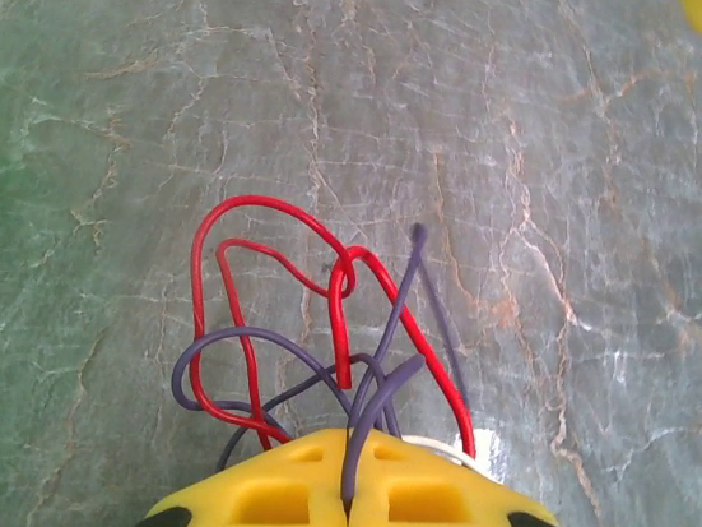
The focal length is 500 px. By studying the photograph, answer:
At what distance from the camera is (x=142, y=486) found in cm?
11.9

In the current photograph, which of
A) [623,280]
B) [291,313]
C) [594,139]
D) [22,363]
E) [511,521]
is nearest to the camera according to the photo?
[511,521]

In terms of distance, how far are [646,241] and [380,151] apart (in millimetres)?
120

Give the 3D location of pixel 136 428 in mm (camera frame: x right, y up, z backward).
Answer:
(-54, -41, -124)

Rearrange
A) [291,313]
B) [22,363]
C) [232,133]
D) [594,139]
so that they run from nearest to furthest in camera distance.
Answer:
[22,363], [291,313], [232,133], [594,139]

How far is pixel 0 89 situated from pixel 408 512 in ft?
0.548

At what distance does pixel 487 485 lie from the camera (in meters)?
0.070

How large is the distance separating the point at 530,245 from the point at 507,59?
0.100 metres

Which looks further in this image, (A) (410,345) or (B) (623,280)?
(B) (623,280)

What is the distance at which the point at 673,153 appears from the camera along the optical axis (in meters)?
0.244

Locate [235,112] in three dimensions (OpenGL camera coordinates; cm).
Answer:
(-4.1, 5.3, -17.5)

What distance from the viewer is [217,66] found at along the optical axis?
0.596 ft

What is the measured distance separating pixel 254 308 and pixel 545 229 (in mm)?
119

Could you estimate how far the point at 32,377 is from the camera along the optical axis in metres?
0.122

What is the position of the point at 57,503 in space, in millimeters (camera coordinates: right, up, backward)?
(-68, -55, -113)

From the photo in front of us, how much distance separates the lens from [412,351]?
15.7 centimetres

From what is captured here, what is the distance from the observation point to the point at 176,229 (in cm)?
15.0

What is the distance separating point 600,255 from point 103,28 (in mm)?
204

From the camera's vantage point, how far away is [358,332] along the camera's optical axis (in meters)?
0.154

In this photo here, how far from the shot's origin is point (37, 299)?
0.130 m

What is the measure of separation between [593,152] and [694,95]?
10.0 centimetres

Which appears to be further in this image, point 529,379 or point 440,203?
point 440,203

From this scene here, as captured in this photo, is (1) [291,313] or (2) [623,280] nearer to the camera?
(1) [291,313]
